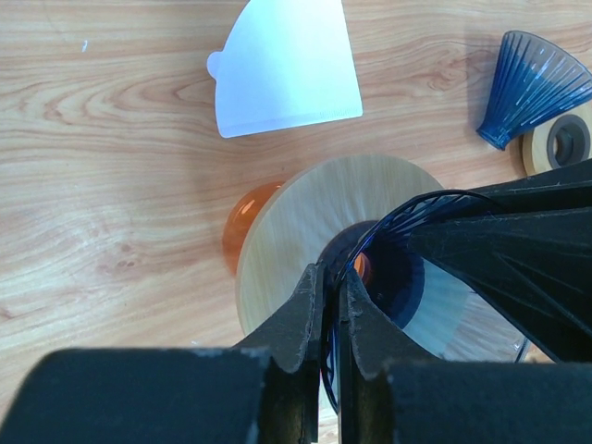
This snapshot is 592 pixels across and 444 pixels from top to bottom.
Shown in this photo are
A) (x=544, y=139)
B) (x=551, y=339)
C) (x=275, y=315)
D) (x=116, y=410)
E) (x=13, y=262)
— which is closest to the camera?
(x=116, y=410)

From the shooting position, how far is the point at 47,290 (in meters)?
0.27

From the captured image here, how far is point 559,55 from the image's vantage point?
29.3 centimetres

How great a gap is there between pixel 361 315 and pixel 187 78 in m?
0.24

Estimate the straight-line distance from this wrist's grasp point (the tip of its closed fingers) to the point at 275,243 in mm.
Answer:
28

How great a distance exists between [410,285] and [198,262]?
167mm

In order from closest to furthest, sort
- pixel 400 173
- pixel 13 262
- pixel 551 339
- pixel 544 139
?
pixel 551 339
pixel 400 173
pixel 13 262
pixel 544 139

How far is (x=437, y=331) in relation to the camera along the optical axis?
0.608 ft

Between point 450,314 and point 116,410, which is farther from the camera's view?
point 450,314

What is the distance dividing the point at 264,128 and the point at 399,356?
24.9 cm

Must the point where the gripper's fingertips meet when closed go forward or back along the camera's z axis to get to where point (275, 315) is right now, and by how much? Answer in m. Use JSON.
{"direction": "back", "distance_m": 0.053}

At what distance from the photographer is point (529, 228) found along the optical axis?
0.12 metres

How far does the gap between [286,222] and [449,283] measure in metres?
0.08

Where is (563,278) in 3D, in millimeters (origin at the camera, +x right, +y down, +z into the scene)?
(88, 19, 123)

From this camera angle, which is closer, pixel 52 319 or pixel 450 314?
pixel 450 314

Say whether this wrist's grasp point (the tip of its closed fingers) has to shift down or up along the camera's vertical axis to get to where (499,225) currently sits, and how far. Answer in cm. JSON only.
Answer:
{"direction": "up", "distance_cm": 1.8}

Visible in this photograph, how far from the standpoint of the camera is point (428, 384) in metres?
0.03

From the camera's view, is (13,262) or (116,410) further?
(13,262)

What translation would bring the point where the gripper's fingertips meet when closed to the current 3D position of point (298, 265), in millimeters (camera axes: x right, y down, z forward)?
(-12, -1, 20)

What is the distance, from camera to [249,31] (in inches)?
11.26

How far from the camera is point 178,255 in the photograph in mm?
292

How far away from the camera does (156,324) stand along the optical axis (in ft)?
0.96

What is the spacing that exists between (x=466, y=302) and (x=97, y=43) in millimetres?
263

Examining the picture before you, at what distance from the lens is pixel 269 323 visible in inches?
3.60

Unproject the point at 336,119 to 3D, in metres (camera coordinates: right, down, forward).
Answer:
(0.032, -0.081, 0.315)

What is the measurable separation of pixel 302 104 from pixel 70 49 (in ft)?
0.49

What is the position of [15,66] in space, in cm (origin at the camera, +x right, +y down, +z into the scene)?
(-16.3, -9.1, 24.8)
